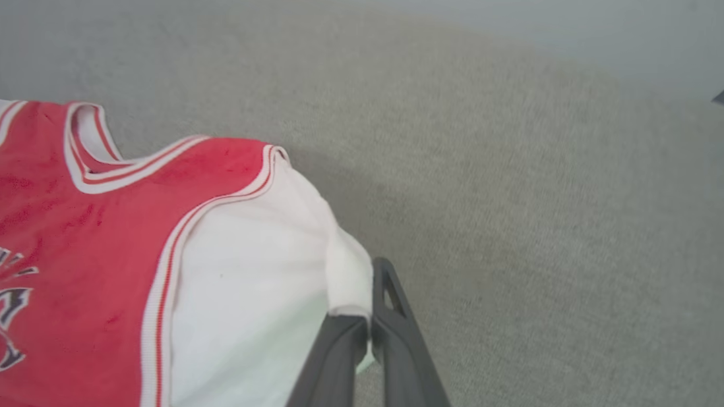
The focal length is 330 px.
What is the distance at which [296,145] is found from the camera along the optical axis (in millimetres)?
246

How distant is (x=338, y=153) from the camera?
24.1 centimetres

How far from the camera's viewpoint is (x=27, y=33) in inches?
13.82

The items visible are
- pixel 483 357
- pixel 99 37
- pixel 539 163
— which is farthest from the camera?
pixel 99 37

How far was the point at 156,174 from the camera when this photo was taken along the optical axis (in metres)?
0.23

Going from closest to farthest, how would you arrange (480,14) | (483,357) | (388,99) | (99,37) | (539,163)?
(483,357) < (539,163) < (388,99) < (99,37) < (480,14)

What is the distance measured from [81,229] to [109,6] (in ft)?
0.89

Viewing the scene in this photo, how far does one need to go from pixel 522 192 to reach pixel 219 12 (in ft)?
1.04

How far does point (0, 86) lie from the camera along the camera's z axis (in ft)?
1.06

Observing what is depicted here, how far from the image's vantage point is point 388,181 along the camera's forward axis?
22.8 centimetres

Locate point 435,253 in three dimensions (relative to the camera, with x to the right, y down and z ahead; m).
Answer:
(0.047, 0.032, 0.209)

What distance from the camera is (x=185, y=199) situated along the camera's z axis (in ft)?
0.69

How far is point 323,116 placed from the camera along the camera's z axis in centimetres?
25.4

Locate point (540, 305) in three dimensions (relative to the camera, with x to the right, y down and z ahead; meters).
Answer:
(0.107, 0.061, 0.193)

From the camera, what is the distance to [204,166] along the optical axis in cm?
22.4

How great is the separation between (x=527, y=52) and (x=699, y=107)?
0.444ft

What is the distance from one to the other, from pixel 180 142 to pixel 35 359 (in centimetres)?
16.0

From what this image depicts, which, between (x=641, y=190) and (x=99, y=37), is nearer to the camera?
(x=641, y=190)

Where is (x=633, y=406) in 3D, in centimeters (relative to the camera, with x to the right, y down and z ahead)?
(15.2, 11.3, 17.3)

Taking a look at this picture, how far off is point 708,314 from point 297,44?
13.76 inches

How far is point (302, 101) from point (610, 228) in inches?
9.20

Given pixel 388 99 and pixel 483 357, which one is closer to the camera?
pixel 483 357
